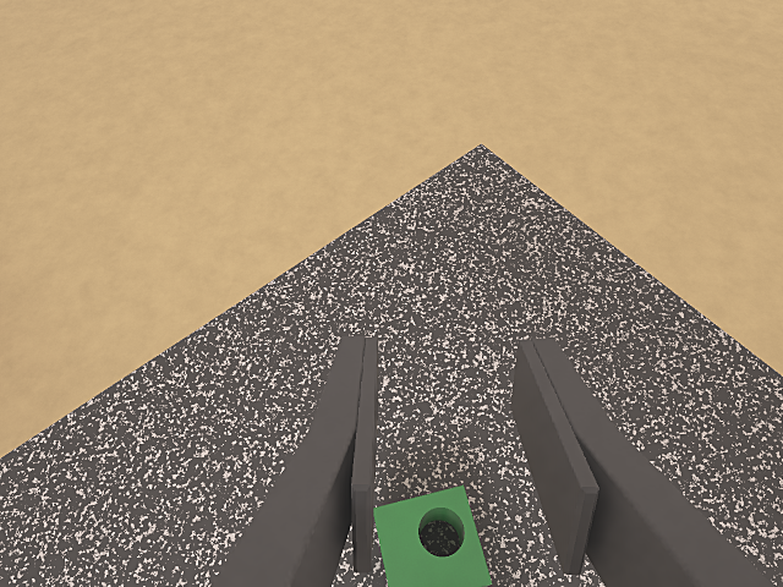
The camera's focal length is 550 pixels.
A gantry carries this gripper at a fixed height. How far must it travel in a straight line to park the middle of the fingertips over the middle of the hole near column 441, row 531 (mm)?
13 millimeters
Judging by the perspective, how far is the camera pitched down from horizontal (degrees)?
59°
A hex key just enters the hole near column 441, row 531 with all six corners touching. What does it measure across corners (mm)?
29 millimeters
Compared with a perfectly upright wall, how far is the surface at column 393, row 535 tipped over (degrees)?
90°
